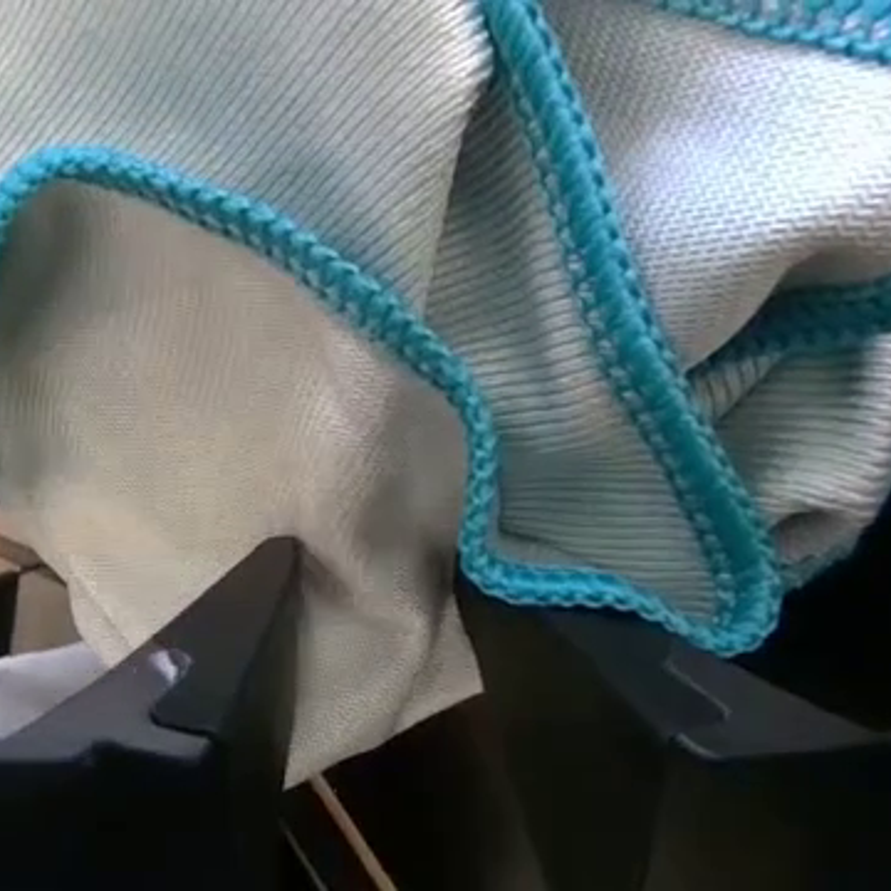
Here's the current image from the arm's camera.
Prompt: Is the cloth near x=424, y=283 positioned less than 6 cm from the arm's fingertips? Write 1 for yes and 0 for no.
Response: 1

